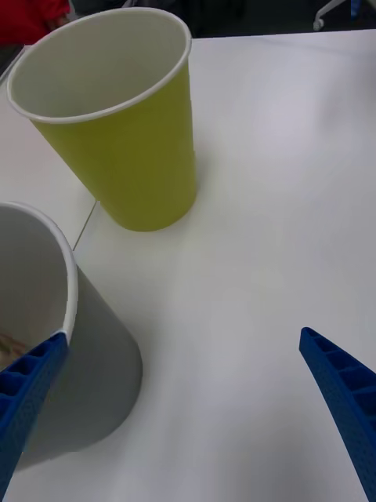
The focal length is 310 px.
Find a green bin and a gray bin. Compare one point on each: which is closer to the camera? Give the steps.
Green bin: at (136, 149), depth ≈ 33.2 cm
Gray bin: at (77, 377), depth ≈ 21.3 cm
Depths: 21.3 < 33.2
Closer: gray bin
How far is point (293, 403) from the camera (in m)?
0.337
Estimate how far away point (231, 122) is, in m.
0.570
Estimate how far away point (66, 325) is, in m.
0.179
